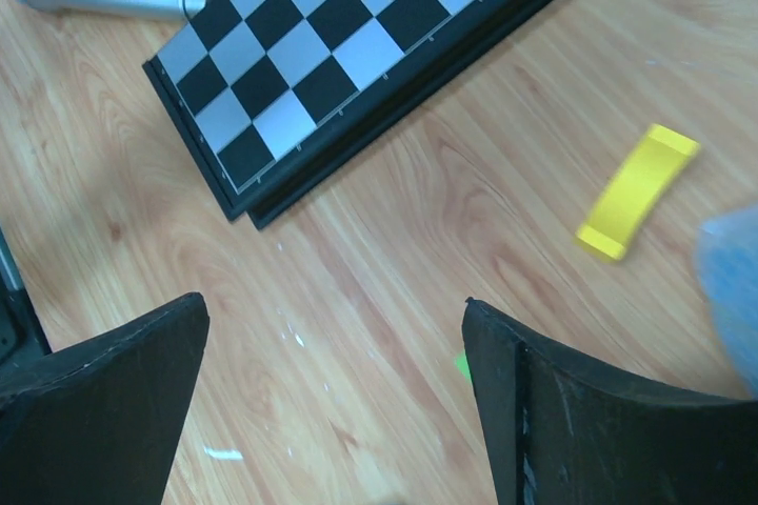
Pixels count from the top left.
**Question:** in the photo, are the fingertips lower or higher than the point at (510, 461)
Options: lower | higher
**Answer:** higher

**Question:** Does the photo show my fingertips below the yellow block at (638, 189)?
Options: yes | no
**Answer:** yes

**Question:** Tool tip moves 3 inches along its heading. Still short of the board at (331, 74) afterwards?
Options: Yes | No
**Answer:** Yes

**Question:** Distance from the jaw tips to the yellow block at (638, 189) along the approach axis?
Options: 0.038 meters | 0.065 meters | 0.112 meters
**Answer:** 0.112 meters

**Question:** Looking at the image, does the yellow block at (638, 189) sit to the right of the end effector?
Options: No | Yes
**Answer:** Yes

